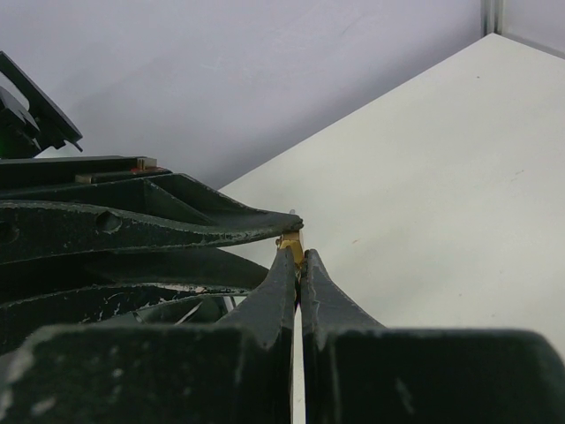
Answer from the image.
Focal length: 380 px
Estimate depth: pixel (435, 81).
about 735 mm

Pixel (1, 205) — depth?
about 130 mm

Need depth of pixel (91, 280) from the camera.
about 157 mm

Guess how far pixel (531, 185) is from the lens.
about 518 mm

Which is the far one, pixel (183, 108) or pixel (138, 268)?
pixel (183, 108)

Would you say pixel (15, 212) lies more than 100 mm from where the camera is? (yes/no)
yes

